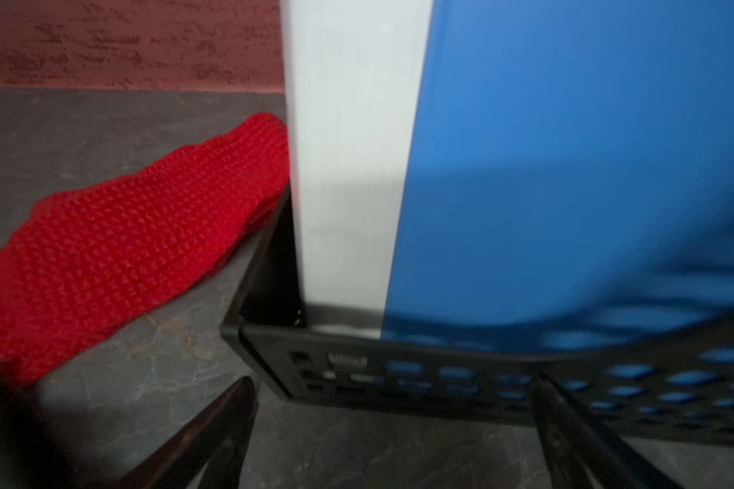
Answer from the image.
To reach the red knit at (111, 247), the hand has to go left.
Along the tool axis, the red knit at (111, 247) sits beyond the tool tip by 8.6 cm.
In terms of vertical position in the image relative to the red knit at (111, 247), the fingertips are further down.
